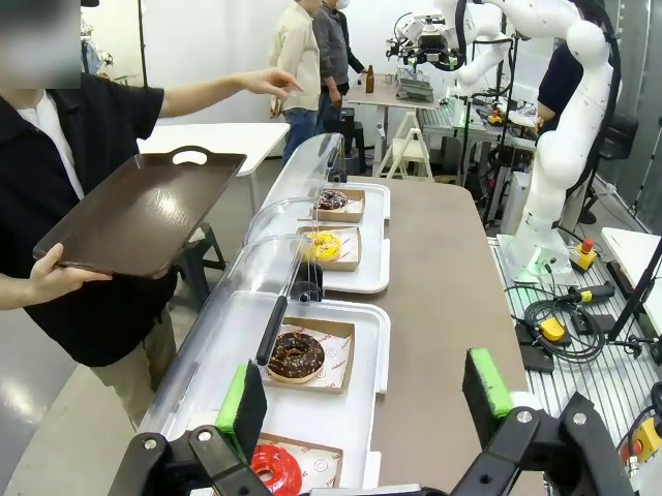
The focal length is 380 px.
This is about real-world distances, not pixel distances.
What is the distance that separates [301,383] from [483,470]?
50.1 cm

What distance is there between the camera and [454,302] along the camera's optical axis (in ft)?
2.308

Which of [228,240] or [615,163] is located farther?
[615,163]

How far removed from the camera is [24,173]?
41.6 centimetres

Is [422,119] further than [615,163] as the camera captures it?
No

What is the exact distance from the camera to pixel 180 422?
47.3cm

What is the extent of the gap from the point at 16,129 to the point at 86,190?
0.582ft

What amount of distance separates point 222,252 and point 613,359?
6.605 feet

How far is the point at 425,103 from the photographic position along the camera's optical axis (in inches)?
80.21

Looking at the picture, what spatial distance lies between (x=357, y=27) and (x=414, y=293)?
2.781m

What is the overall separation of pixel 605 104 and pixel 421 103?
138.0cm

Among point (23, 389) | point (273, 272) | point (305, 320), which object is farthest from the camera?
point (23, 389)

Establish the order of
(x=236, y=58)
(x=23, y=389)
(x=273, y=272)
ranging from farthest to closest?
(x=236, y=58), (x=23, y=389), (x=273, y=272)

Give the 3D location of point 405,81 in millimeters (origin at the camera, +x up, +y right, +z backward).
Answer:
(1115, 494, -2223)

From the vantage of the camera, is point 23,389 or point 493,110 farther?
point 493,110

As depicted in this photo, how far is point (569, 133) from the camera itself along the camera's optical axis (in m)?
0.779

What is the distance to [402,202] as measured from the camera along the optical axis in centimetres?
102.0

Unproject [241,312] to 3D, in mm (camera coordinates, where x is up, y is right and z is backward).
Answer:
(-108, -160, -663)

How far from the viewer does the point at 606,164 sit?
122.53 inches

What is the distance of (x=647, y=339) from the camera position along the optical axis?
2.231 ft

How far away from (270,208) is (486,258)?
0.507 m

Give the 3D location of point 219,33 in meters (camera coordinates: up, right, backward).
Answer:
(1.680, -0.840, -2.443)

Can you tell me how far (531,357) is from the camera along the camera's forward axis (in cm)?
74.1
